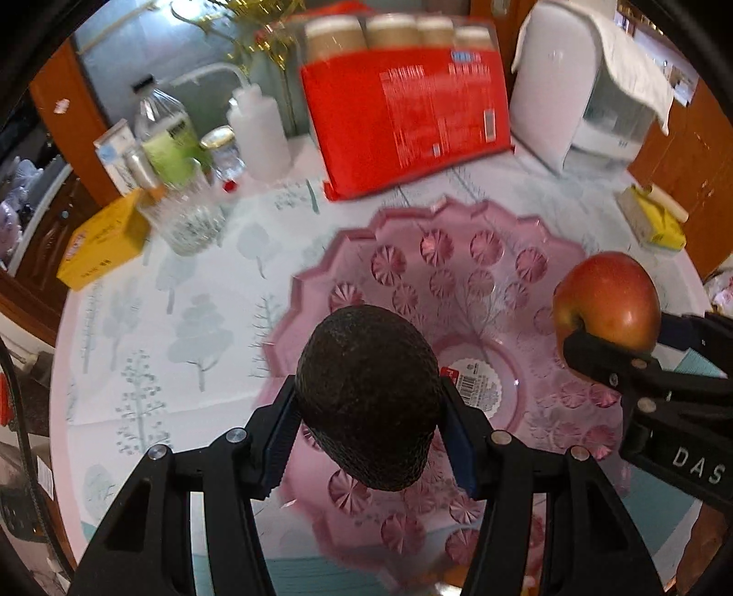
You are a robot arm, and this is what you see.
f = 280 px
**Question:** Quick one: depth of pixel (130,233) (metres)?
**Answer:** Maybe 0.263 metres.

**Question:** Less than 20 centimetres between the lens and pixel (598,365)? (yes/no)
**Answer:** yes

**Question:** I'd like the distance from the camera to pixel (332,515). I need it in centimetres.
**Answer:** It's roughly 11.9 centimetres from the lens.

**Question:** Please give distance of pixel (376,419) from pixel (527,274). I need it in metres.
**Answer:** That's roughly 0.193 metres.

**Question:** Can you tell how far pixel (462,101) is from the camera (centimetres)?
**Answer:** 24.2 centimetres, roughly.

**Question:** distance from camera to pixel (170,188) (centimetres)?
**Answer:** I'd estimate 29.0 centimetres.

